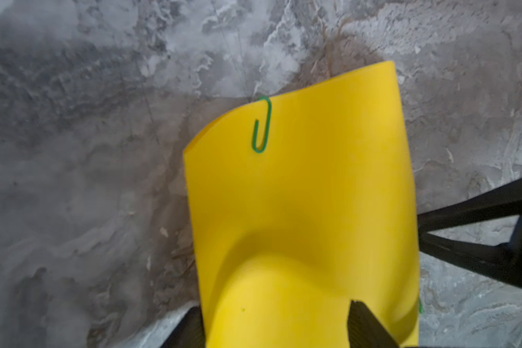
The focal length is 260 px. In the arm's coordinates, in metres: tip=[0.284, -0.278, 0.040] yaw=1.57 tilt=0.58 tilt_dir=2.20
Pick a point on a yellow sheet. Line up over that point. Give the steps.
Yellow sheet: at (259, 224)
Going straight down, the gripper lands at: (258, 288)
Offset right in the picture ≈ 0.001 m
Offset up in the picture ≈ 0.025 m
Picture right, in the arm's axes = (cos(yaw), sin(yaw)) = (cos(1.57), sin(1.57)) = (0.001, 1.000)
Picture up, in the arm's axes = (-sin(yaw), cos(yaw)) = (-1.000, 0.001)
Move = offset right * picture right + offset up * picture up = 0.001 * (0.001, 1.000) + 0.025 * (-1.000, 0.001) = (-0.025, 0.001) m
New position = tip + move = (0.284, -0.278) + (-0.025, 0.001) = (0.259, -0.277) m
Length of the move = sqrt((-0.025)^2 + 0.001^2) = 0.025 m
Lined up before the move (within 0.02 m)? 0.025 >= 0.02, so no
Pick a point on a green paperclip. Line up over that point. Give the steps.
Green paperclip: at (257, 149)
Going straight down, the gripper lands at: (258, 288)
Offset right in the picture ≈ 0.002 m
Offset up in the picture ≈ 0.054 m
Picture right, in the arm's axes = (cos(yaw), sin(yaw)) = (cos(1.57), sin(1.57)) = (0.001, 1.000)
Picture up, in the arm's axes = (-sin(yaw), cos(yaw)) = (-1.000, 0.001)
Move = offset right * picture right + offset up * picture up = 0.002 * (0.001, 1.000) + 0.054 * (-1.000, 0.001) = (-0.054, 0.002) m
New position = tip + move = (0.284, -0.278) + (-0.054, 0.002) = (0.230, -0.276) m
Length of the move = sqrt((-0.054)^2 + 0.002^2) = 0.054 m
Lined up before the move (within 0.02 m)? 0.054 >= 0.02, so no
